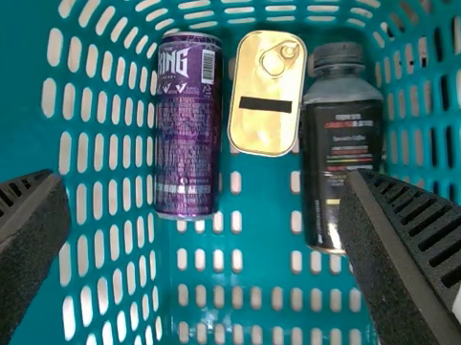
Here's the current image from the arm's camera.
Input: Is the purple can's width bigger than 4 centimetres? Write 1 for yes and 0 for no.
Output: 1
Input: In this image, is the gold tin narrower than 9 centimetres? Write 1 for yes and 0 for no.
Output: 1
Input: Determine the length of the purple can. (Unit: cm) Just the number.
Output: 14.6
Input: Sanity check: how long is the gold tin really, in cm? Just the number.
Output: 9.6
Input: If you measured straight from the gold tin at (272, 57) to the purple can at (188, 91) with a ruler, what would you get, in cm? Just the number.
Output: 7.0
